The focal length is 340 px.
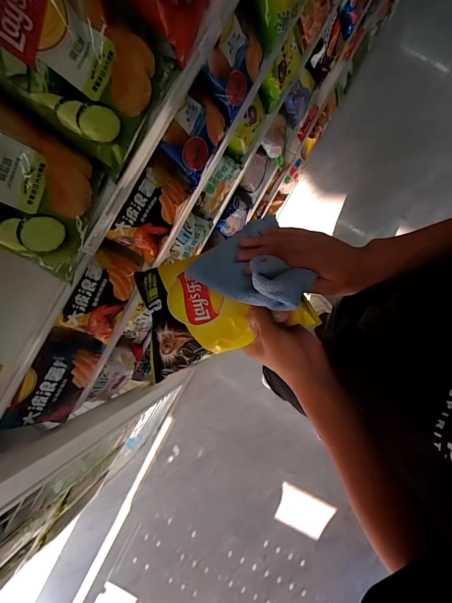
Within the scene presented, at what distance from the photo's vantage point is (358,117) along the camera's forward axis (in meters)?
1.47

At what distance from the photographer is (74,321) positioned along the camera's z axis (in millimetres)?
553

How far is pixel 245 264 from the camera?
42.7 centimetres

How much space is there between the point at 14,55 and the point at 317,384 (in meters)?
0.44

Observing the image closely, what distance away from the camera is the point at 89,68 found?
351 millimetres

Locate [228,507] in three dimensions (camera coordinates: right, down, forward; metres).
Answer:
(0.030, 0.897, 1.494)

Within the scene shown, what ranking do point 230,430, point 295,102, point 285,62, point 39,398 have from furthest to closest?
1. point 230,430
2. point 295,102
3. point 285,62
4. point 39,398

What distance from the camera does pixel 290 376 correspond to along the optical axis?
1.333ft

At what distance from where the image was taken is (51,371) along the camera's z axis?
22.14 inches

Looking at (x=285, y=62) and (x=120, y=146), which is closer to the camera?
(x=120, y=146)

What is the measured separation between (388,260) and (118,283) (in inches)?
16.74

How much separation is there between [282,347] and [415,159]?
135.0 centimetres

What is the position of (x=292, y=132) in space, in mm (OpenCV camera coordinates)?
(216, -521, 1018)

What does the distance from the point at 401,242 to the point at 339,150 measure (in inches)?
49.97

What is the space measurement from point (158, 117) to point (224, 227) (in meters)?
0.52

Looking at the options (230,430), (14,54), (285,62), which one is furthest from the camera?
(230,430)

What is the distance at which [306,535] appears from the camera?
4.772 ft

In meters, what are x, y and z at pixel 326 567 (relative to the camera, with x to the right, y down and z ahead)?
(0.452, 1.159, 1.439)

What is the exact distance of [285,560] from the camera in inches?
57.16

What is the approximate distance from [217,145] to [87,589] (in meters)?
1.91

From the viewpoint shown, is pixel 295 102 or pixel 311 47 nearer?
pixel 311 47

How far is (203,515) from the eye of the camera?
4.974 ft

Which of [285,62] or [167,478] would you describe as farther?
[167,478]
